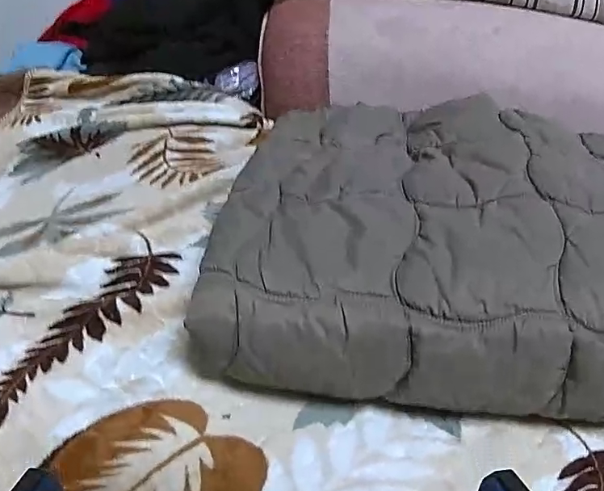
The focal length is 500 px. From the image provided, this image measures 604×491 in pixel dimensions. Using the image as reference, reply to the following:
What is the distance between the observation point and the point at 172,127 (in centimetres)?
63.7

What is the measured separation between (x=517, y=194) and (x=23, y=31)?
108.9cm

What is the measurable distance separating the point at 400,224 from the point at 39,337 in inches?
11.23

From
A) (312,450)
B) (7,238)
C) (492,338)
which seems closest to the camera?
(492,338)

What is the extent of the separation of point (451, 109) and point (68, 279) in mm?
374

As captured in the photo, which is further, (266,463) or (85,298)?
(85,298)

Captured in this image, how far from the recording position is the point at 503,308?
9.99 inches

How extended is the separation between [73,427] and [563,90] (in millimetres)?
696

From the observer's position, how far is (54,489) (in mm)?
92

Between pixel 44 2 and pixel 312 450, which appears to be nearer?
pixel 312 450

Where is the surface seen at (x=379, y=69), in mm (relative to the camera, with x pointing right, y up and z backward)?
(106, 242, -642)

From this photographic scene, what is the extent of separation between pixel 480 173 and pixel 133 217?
0.321m

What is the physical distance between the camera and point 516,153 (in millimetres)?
358

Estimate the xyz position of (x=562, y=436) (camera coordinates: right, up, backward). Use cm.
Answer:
(17.9, -12.1, -28.6)

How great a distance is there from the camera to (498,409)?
274mm

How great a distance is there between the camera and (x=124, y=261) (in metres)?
0.416

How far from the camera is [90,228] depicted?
1.477ft

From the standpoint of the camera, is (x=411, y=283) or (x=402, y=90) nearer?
(x=411, y=283)

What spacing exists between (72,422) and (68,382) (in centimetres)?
3.7

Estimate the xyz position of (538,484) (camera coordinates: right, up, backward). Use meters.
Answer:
(0.150, -0.140, -0.257)

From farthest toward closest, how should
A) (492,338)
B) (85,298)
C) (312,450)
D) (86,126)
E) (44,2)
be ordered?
1. (44,2)
2. (86,126)
3. (85,298)
4. (312,450)
5. (492,338)

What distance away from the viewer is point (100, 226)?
1.481 ft

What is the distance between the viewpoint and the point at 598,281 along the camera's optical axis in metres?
0.257
